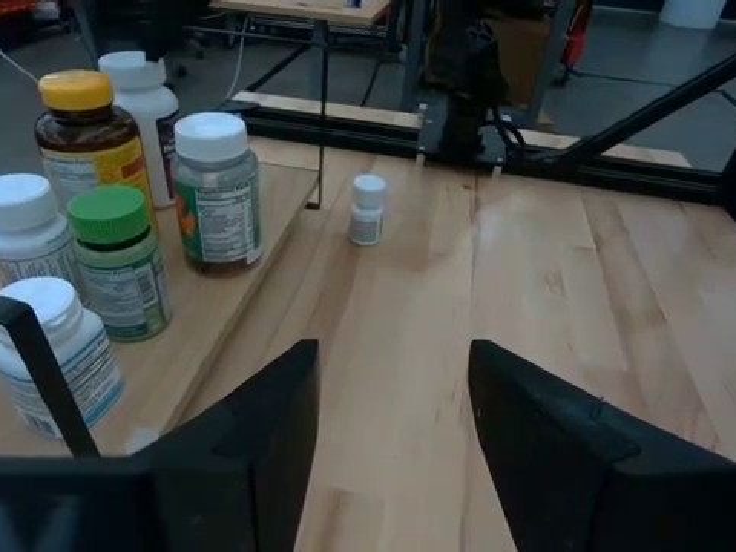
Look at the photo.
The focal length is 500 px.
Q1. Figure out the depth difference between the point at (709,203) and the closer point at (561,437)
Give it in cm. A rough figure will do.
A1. 64

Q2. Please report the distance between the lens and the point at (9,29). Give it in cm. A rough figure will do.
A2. 375

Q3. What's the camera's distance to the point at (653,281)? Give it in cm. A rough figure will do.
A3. 54

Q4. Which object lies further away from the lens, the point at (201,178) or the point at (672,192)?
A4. point at (672,192)

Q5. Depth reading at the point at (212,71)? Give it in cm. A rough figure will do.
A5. 362

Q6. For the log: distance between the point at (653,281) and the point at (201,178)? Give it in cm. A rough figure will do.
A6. 47

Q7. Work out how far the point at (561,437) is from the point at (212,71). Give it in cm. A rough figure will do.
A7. 404

